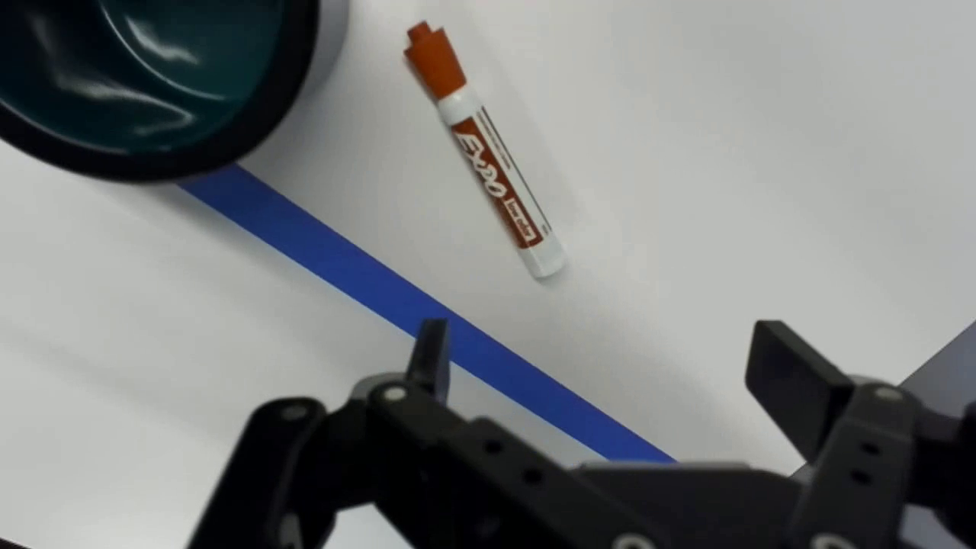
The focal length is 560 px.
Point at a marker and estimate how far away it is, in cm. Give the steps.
Pixel: (431, 56)
Opposite edges: (468, 158), (501, 140)
Size in pixels = √((501 − 468)² + (158 − 140)²) = 38 px
True size ≈ 1.6 cm
Distance = focal length × true size ÷ size in pixels = 560 × 1.6 ÷ 38 = 23.6 cm
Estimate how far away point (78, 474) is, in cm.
30.1
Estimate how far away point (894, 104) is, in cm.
25.9
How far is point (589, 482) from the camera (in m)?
0.084
